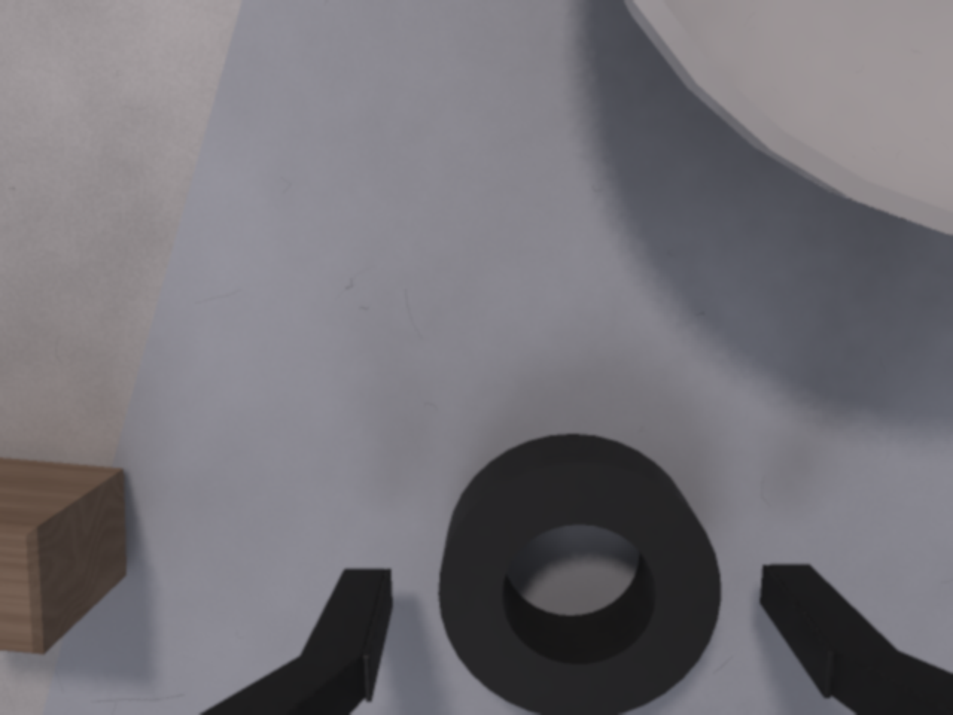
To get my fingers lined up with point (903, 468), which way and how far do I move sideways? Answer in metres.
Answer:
About 0.075 m to the right, I think.
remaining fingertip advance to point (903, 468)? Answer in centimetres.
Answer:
Around 1.4 cm to go.
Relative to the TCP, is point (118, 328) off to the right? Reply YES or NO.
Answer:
NO
